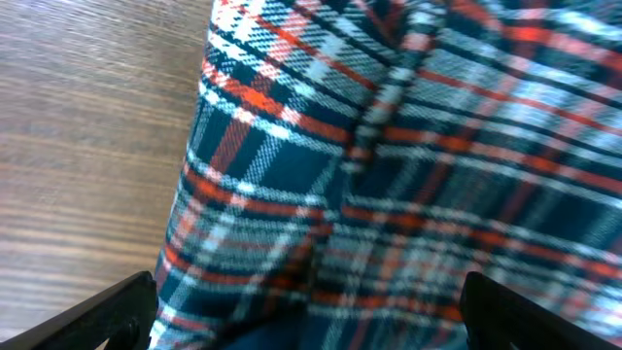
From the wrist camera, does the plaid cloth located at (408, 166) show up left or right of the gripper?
Right.

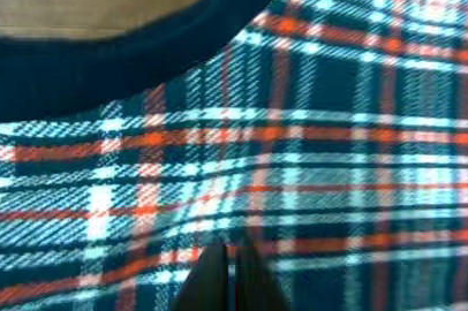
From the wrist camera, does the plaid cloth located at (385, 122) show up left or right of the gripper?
Right.

